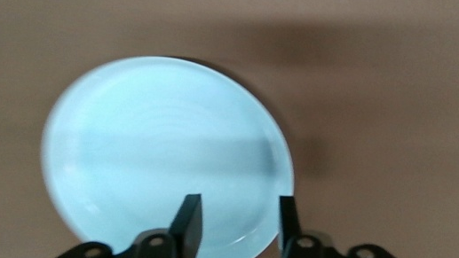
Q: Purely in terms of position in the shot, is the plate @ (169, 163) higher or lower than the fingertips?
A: higher
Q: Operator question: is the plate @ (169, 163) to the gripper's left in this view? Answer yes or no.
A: yes
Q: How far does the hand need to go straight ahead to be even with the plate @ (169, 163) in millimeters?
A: 103 millimeters
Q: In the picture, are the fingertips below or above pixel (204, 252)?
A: above
